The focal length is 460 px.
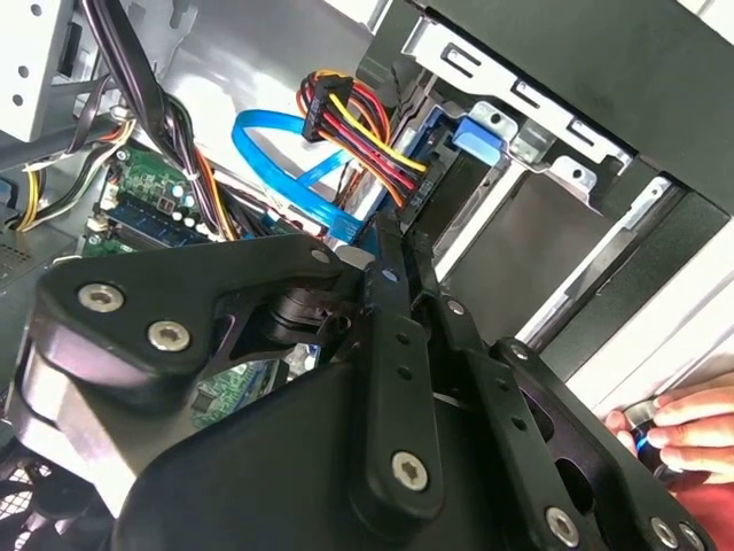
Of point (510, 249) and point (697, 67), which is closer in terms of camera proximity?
point (697, 67)

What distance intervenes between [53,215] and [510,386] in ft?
1.123

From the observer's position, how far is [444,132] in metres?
0.163

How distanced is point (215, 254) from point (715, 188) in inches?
6.11

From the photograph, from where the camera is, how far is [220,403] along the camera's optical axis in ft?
1.327

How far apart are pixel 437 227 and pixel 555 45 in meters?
0.073

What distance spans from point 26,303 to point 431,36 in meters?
0.328

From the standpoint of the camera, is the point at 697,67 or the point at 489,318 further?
the point at 489,318

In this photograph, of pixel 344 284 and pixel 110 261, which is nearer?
pixel 110 261

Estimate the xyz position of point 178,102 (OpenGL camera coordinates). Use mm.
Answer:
(-102, 92, -246)

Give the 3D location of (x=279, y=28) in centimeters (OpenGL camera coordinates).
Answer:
(-5.4, 15.4, -28.4)

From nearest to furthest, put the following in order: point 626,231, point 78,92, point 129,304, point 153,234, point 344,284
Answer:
point 129,304 → point 344,284 → point 626,231 → point 78,92 → point 153,234

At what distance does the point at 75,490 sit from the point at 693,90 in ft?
1.383

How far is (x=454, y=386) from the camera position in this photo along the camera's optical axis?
0.104 m

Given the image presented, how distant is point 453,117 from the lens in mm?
159

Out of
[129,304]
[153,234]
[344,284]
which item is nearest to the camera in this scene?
[129,304]

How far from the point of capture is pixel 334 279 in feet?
0.378

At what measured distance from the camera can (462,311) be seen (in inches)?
5.11

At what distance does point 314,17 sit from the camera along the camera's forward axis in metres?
0.282

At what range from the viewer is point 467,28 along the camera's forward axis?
12.8cm

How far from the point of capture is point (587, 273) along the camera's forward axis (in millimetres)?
167

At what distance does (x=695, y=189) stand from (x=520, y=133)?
0.193ft

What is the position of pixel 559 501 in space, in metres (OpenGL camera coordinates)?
(0.031, -0.037, -0.072)
